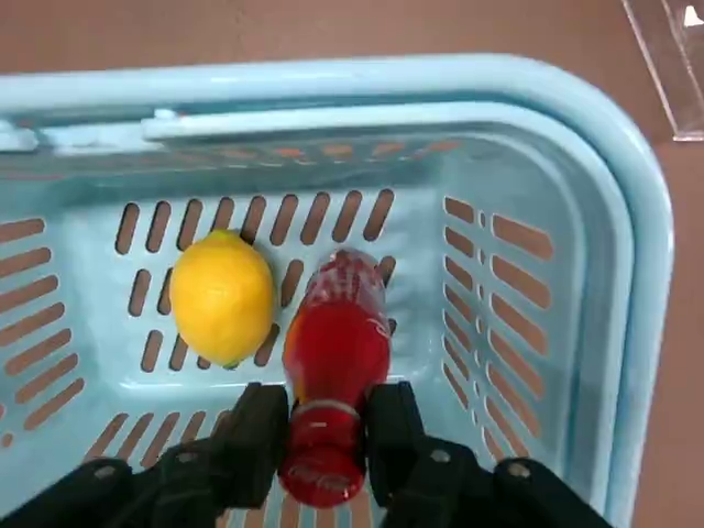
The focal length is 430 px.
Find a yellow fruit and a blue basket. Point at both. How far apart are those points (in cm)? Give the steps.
Yellow fruit: pixel (223, 297), depth ≈ 25.1 cm
Blue basket: pixel (616, 220), depth ≈ 12.0 cm
Offset across the image ≈ 15.5 cm
Depth offset = 25.1 - 12.0 = 13.1 cm
Distance = √(offset across the image² + depth offset²) = √(15.5² + 13.1²) = 20.3 cm
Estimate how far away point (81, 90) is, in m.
0.107
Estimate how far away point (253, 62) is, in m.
0.267
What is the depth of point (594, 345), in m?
0.136
